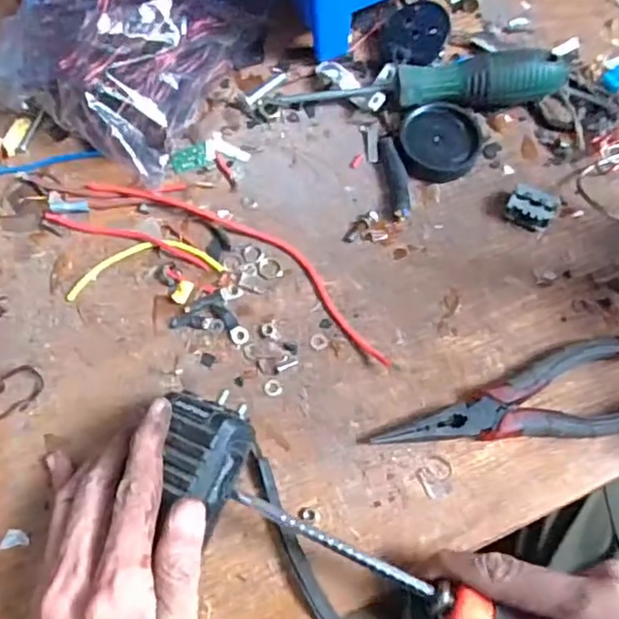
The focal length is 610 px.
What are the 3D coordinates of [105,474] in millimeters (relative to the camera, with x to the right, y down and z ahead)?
(-99, 80, 293)

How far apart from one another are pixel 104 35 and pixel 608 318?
1.133 ft

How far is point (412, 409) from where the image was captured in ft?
1.130

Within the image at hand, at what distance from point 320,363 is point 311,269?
6.0 centimetres

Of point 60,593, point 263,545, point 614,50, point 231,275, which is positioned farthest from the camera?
point 614,50

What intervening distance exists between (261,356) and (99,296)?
107mm

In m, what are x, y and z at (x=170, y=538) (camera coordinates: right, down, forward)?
(-0.061, 0.101, 0.266)

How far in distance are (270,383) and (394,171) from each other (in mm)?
158

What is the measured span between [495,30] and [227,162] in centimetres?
21.8

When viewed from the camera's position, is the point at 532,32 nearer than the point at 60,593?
No

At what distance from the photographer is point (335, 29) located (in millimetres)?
403

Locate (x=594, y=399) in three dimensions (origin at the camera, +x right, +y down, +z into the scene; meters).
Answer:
(0.163, 0.052, 0.347)

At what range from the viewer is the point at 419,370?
35.3 cm

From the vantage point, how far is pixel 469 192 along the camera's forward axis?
39.2 centimetres

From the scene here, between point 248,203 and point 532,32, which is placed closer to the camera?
point 248,203

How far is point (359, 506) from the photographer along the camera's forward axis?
0.327 m

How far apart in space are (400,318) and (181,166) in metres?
0.174

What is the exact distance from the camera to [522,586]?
0.268 m

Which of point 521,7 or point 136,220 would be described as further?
point 521,7

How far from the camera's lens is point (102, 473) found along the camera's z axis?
294 mm

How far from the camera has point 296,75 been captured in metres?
0.424

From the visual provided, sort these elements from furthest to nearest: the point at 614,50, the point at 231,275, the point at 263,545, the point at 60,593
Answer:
the point at 614,50 → the point at 231,275 → the point at 263,545 → the point at 60,593

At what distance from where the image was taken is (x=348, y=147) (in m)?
0.405
